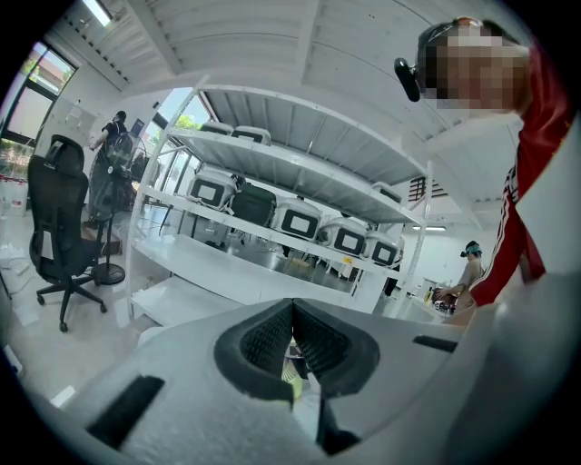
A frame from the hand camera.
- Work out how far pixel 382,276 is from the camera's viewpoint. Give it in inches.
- 48.3in or so.
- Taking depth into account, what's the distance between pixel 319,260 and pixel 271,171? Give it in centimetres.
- About 388.8cm, straight-line.
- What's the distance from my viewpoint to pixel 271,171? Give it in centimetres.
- Looks like 99.3cm.
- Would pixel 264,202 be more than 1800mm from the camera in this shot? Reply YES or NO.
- NO
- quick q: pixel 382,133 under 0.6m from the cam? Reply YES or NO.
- NO
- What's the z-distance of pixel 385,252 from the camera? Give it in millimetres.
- Estimated at 908mm.
